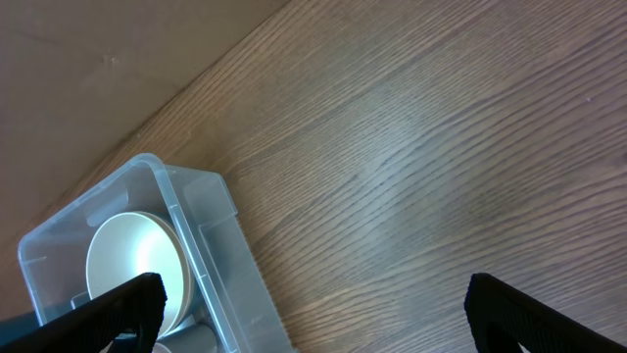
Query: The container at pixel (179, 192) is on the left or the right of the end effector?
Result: left
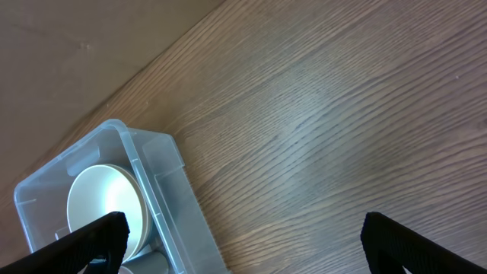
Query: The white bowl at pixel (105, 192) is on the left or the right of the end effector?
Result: left
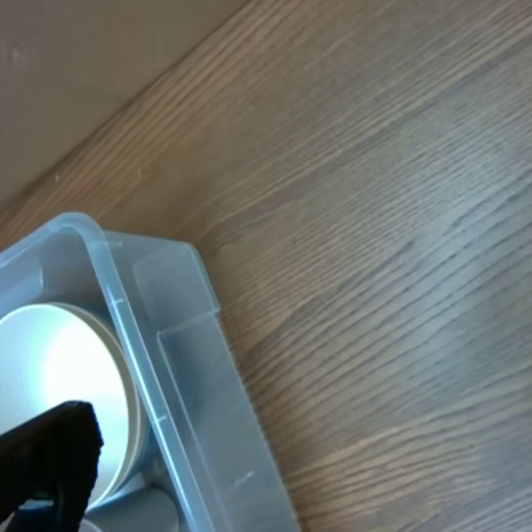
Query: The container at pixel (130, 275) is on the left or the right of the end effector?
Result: left
